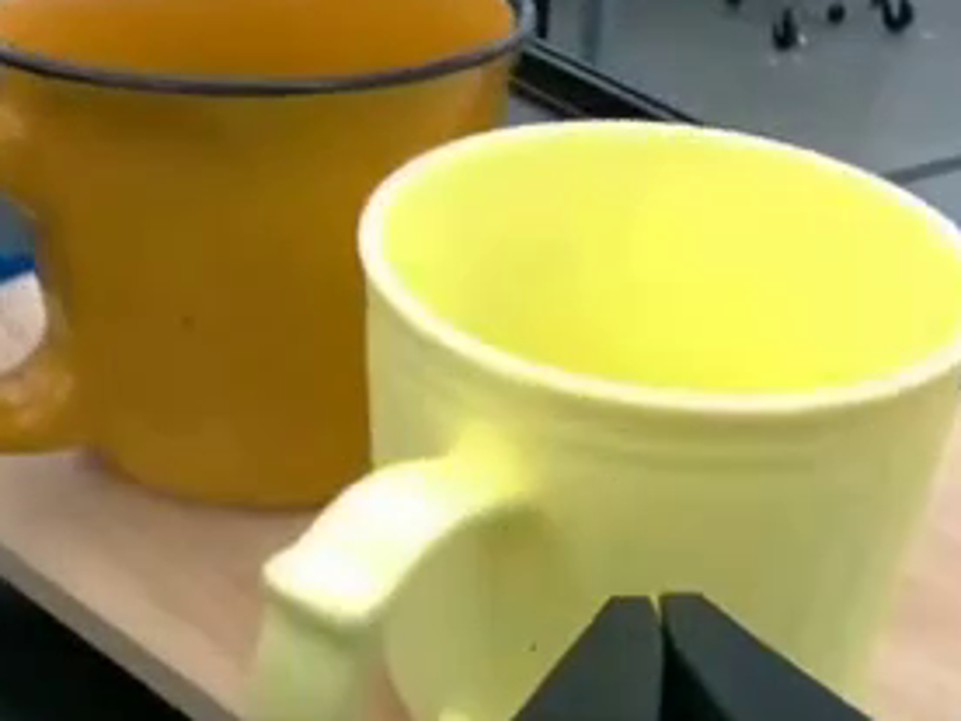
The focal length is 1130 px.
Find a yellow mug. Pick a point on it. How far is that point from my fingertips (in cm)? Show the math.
Where the fingertips would meet: at (649, 636), depth ≈ 10.9 cm
Yellow mug: at (680, 308), depth ≈ 20.2 cm
Ahead = object depth - fingertip depth = 20.2 - 10.9 = 9.3 cm
Right of the fingertips ≈ 1.5 cm
Down from the fingertips ≈ -4.3 cm
Total distance = sqrt(ahead^2 + right^2 + down^2) = sqrt(9.3^2 + 1.5^2 + (-4.3)^2) = 10.4 cm
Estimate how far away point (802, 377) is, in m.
0.19
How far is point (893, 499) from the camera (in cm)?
14.5
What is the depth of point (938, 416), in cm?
14.0
